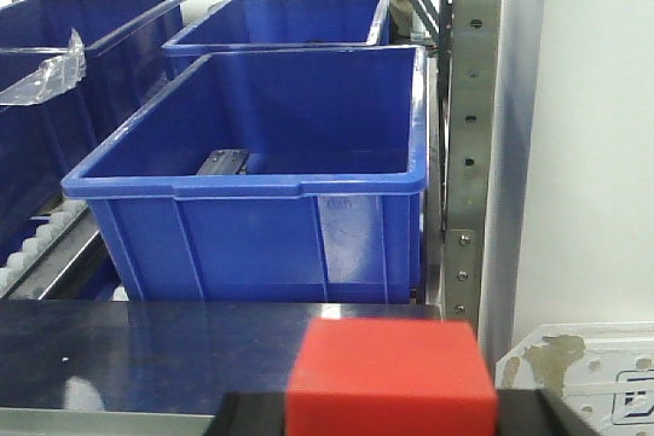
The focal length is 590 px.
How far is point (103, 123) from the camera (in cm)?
100.7
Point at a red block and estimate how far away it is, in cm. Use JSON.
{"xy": [391, 411], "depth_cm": 8.8}
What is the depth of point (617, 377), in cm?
86.6
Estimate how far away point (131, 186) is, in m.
0.565
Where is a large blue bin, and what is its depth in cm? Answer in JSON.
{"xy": [318, 226], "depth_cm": 57.5}
